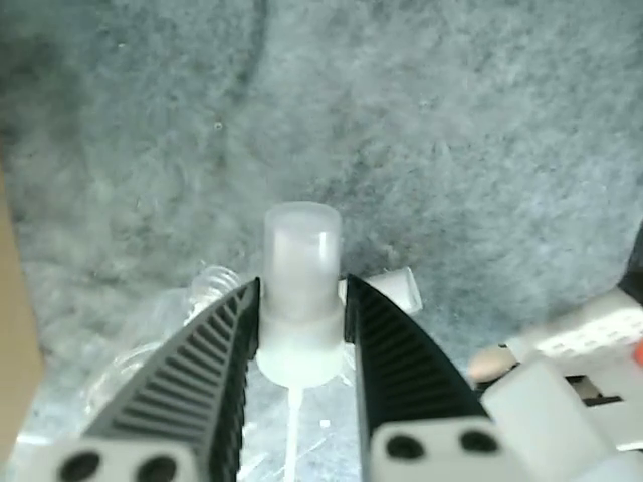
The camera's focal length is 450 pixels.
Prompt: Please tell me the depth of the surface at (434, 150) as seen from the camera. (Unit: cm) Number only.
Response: 16.3

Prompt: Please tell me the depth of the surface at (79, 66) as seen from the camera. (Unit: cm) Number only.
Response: 12.9

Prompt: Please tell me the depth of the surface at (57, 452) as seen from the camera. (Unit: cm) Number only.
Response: 7.2

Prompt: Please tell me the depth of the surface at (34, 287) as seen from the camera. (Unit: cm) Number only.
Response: 17.0

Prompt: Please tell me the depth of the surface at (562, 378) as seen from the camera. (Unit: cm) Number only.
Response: 19.7

